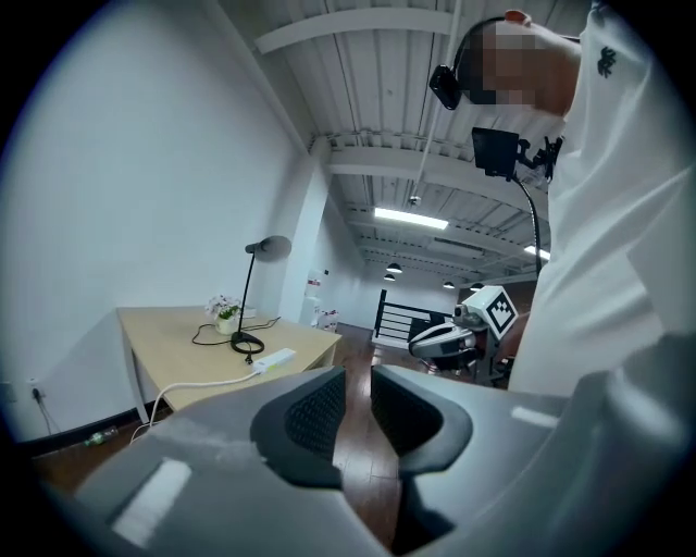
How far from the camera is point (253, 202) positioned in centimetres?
118.1

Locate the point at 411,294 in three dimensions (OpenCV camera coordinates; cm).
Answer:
(161.3, 32.5, 418.6)

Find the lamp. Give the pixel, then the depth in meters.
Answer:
(275, 248), 0.625 meters

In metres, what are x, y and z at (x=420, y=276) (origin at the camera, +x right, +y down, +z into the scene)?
(1.856, -0.137, 4.178)

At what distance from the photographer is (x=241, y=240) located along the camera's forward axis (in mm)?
1171

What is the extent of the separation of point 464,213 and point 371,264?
253.5cm

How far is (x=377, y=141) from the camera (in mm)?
1601

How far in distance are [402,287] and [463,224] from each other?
6.991 feet

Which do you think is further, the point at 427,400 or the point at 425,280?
the point at 425,280

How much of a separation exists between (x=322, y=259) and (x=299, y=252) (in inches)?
45.46

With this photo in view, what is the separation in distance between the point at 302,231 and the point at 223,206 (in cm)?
82.7

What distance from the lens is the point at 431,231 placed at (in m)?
2.990

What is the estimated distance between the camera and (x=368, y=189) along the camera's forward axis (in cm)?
259.0

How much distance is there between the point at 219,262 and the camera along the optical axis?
100.4cm

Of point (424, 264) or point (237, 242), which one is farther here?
point (424, 264)

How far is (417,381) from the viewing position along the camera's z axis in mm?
72

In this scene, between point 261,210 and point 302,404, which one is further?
point 261,210

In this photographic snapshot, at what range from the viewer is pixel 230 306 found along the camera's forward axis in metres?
0.650
